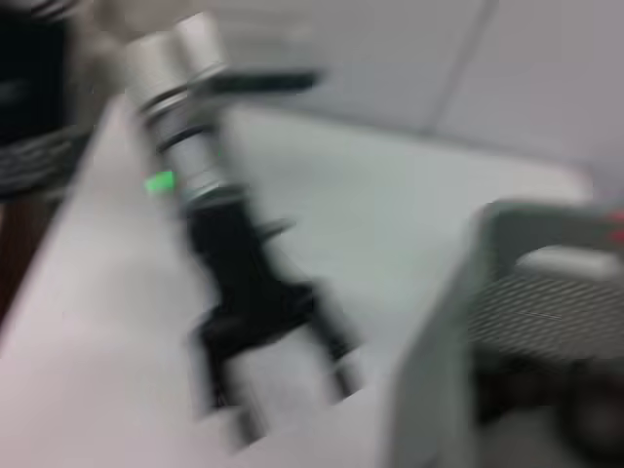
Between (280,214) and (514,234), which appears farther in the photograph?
(280,214)

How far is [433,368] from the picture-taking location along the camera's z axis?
1.427ft

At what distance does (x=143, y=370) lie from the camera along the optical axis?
0.47 meters

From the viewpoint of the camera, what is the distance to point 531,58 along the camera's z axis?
0.67 metres

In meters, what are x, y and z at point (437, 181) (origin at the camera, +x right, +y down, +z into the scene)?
(0.137, -0.064, 0.678)

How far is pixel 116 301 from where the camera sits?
1.646ft

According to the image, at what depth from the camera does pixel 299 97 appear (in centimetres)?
72.7

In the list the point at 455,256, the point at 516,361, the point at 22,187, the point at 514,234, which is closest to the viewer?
the point at 514,234

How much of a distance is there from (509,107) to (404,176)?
173 millimetres

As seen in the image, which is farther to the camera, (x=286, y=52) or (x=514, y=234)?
(x=286, y=52)

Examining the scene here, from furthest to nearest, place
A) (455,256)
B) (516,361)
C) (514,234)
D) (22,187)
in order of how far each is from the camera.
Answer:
(22,187) > (455,256) > (516,361) > (514,234)

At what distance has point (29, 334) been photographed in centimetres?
46.8

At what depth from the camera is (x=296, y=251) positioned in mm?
574

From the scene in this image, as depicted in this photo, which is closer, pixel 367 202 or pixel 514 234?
pixel 514 234

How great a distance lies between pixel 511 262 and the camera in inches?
18.19

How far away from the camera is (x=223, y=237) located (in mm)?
359

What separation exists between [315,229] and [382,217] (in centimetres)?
7.8

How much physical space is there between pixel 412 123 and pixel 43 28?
0.43 m

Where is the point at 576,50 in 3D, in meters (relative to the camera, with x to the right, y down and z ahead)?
(0.287, -0.208, 0.663)

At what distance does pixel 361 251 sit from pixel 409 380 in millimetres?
149

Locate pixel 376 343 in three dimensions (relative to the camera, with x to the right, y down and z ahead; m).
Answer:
(0.052, 0.094, 0.525)

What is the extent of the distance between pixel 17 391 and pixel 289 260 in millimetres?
248

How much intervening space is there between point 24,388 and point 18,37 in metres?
0.38
